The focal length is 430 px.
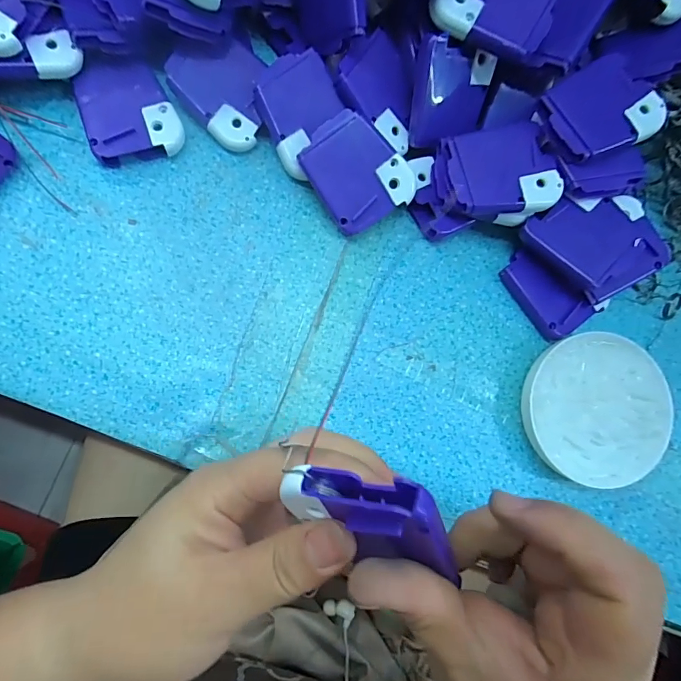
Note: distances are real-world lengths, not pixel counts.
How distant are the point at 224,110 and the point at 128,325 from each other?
138 millimetres

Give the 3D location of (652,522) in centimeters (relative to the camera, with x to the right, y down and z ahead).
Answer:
(20.0, 11.7, 27.9)

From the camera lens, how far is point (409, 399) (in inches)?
10.42

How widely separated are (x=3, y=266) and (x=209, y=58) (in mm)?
166

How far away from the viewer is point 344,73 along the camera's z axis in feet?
0.821

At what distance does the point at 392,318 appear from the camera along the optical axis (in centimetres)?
26.9

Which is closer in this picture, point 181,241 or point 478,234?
point 181,241

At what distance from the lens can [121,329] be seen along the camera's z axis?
0.244 metres

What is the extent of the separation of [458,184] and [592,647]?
0.714 feet

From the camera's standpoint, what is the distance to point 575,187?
0.252 metres

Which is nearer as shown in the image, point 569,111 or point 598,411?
point 569,111

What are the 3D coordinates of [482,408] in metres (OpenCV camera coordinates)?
(0.088, 0.043, 0.271)

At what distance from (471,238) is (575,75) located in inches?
3.93

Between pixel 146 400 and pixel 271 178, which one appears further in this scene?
pixel 271 178

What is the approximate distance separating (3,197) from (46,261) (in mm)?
44

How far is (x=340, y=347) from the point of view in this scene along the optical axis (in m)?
0.262

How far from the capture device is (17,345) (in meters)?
0.235

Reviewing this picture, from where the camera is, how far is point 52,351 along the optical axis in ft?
0.779

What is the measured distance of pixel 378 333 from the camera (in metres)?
0.267

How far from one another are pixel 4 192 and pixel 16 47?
2.93 inches

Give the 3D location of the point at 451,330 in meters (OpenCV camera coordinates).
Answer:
(0.070, -0.006, 0.274)
